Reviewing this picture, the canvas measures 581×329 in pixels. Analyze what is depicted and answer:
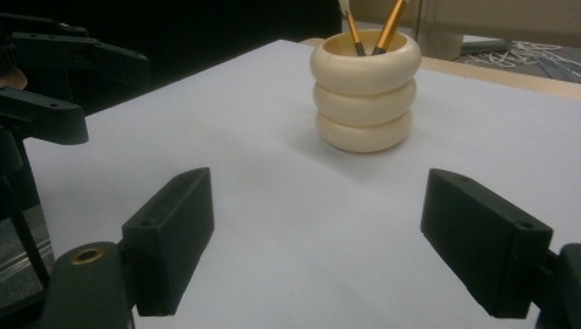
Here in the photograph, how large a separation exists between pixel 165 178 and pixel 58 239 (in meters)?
0.105

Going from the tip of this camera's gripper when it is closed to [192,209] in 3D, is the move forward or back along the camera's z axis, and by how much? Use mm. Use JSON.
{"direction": "back", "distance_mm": 31}

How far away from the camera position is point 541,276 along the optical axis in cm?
6.4

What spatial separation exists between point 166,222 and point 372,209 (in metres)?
0.205

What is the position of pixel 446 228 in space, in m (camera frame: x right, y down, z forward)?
(0.047, 0.019, 0.088)

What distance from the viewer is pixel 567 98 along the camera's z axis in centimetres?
33.8

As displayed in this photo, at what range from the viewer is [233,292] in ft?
0.673

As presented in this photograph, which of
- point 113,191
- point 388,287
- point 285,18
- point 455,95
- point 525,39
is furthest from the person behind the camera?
point 525,39

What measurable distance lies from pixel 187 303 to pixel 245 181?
0.125 metres

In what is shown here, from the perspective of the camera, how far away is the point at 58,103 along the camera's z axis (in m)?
0.150

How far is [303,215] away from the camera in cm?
25.2

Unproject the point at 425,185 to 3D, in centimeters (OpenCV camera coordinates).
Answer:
(11.9, 1.9, 26.0)

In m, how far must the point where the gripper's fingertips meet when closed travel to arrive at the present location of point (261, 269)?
0.129

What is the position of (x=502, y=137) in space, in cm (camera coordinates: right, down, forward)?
(21.4, -2.7, 29.7)

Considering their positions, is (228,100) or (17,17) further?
(228,100)

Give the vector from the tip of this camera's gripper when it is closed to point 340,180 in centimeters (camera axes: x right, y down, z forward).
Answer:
(3.9, 0.8, 16.7)

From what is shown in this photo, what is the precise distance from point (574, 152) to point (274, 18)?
0.933m

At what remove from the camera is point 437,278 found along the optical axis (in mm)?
193

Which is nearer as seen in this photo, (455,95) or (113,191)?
(113,191)

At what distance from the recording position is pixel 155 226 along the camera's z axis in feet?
0.216

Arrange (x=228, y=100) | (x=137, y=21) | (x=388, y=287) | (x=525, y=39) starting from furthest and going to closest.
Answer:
(x=525, y=39), (x=137, y=21), (x=228, y=100), (x=388, y=287)

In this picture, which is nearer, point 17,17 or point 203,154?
point 17,17

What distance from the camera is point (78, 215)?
287 mm

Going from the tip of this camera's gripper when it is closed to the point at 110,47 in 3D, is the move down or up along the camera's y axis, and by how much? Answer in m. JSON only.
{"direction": "up", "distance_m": 0.091}

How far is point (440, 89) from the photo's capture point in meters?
0.392

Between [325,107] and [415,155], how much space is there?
10.1 cm

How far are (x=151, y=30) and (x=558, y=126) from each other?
79.5 cm
